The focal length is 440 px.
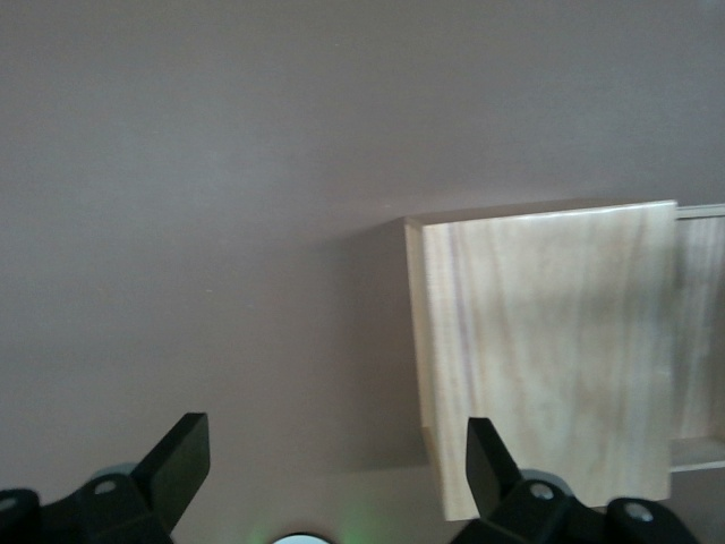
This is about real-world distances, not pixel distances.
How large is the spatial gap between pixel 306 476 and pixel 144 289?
0.40 meters

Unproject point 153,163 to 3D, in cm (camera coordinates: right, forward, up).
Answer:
(-31.2, 64.0, 16.6)

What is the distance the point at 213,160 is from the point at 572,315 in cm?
52.0

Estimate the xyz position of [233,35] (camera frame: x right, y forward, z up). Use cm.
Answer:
(-18.5, 61.0, 33.7)

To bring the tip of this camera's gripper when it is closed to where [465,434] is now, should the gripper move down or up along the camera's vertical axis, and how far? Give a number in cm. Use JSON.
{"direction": "down", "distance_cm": 11.3}

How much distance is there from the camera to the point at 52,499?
732mm

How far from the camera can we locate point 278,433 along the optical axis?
714 mm

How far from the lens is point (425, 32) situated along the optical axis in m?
0.61

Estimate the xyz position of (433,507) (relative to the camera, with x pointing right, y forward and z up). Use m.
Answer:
(0.114, 0.737, -0.389)

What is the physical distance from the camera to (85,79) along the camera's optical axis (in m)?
0.62

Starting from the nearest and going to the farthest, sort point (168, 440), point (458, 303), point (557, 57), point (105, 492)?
point (105, 492) → point (168, 440) → point (458, 303) → point (557, 57)

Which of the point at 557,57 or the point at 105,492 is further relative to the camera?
the point at 557,57

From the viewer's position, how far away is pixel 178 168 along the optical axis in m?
0.64

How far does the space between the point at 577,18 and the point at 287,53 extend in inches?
16.08

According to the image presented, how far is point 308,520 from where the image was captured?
741 mm

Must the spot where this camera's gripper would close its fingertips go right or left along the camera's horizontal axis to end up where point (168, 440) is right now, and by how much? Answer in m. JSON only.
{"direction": "left", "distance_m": 0.048}

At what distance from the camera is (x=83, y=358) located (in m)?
0.69

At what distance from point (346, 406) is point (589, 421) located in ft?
1.18

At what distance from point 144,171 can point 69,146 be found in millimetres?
113

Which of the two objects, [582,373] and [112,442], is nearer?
[582,373]

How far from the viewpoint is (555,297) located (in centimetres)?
45.9

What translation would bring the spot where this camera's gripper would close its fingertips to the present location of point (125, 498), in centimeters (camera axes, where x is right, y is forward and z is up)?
(-4.6, -6.2, 1.0)

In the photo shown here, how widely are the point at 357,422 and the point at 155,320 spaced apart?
1.171ft

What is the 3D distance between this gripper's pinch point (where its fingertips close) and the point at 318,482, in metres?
0.63

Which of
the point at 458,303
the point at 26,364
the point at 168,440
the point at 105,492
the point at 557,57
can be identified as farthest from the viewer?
the point at 26,364

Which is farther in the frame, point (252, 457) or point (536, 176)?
point (252, 457)

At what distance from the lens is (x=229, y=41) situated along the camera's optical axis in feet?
2.00
